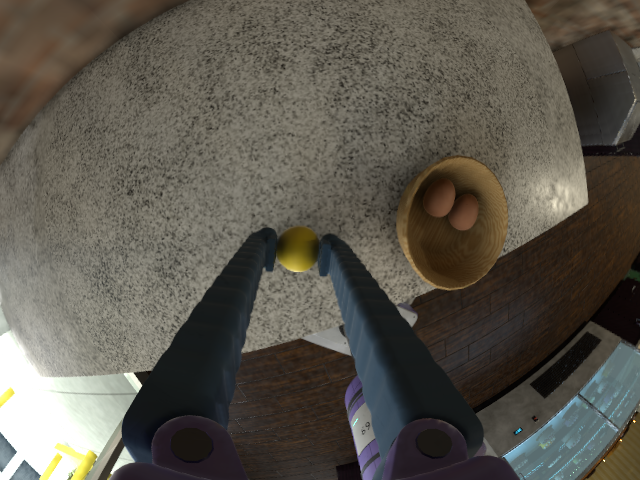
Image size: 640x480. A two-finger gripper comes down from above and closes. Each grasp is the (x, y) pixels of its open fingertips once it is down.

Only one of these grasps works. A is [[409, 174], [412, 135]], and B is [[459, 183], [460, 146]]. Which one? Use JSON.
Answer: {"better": "B", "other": "finger_hits_object"}

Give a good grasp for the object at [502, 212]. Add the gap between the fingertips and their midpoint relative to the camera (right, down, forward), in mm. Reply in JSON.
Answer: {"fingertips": [[447, 151], [467, 207]], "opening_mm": 84, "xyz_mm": [192, -84, 305]}

